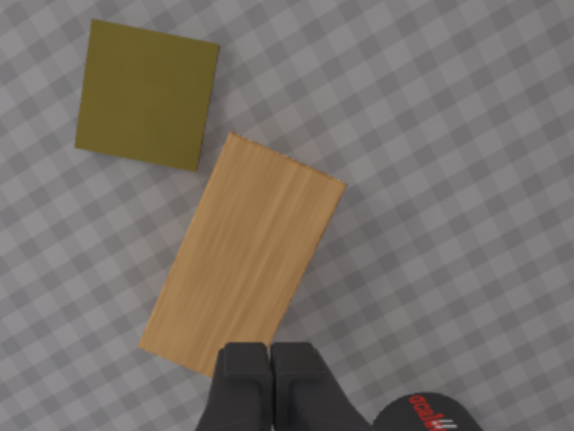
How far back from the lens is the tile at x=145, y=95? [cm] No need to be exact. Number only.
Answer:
24
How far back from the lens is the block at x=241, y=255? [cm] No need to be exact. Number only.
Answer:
22
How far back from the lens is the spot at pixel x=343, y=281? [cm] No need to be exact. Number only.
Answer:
27
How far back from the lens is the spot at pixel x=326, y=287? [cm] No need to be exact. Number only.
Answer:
27
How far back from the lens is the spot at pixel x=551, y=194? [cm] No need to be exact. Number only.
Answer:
27
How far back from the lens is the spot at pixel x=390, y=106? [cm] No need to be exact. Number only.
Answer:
26
